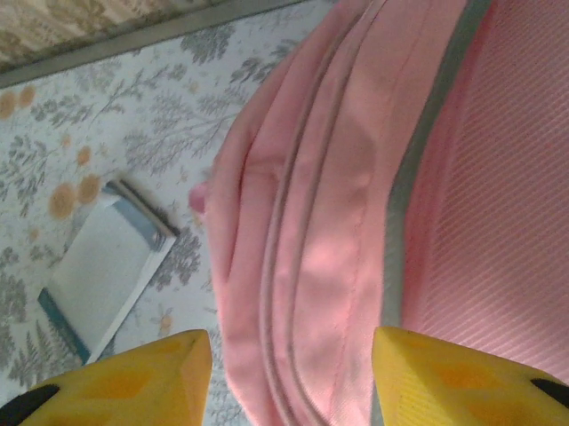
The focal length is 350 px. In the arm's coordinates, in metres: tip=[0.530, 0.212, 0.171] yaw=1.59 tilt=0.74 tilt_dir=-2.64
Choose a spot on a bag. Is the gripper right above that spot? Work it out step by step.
Bag: pixel (289, 146)
Going straight down, the gripper lands at: (341, 323)
Gap right in the image ≈ -0.023 m
Gap up in the image ≈ 0.082 m
Image right, in the arm's axes = (cos(yaw), sin(yaw)) = (cos(1.59), sin(1.59)) = (-0.019, 1.000)
Image up, in the arm's axes = (-sin(yaw), cos(yaw)) = (-1.000, -0.019)
Move = gap right * image right + gap up * image up = -0.023 * (-0.019, 1.000) + 0.082 * (-1.000, -0.019) = (-0.082, -0.025) m
Target = tip + move = (0.530, 0.212) + (-0.082, -0.025) = (0.448, 0.187) m
Distance to move = sqrt((-0.082)^2 + (-0.025)^2) = 0.086 m
Lined up (within 0.02 m)? 0.086 >= 0.02, so no
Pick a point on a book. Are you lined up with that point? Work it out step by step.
Book: pixel (123, 241)
Going straight down, the gripper lands at: (341, 323)
Gap right in the image ≈ -0.215 m
Gap up in the image ≈ 0.056 m
Image right, in the arm's axes = (cos(yaw), sin(yaw)) = (cos(1.59), sin(1.59)) = (-0.019, 1.000)
Image up, in the arm's axes = (-sin(yaw), cos(yaw)) = (-1.000, -0.019)
Move = gap right * image right + gap up * image up = -0.215 * (-0.019, 1.000) + 0.056 * (-1.000, -0.019) = (-0.052, -0.216) m
Target = tip + move = (0.530, 0.212) + (-0.052, -0.216) = (0.478, -0.004) m
Distance to move = sqrt((-0.052)^2 + (-0.216)^2) = 0.222 m
Lined up (within 0.02 m)? 0.222 >= 0.02, so no
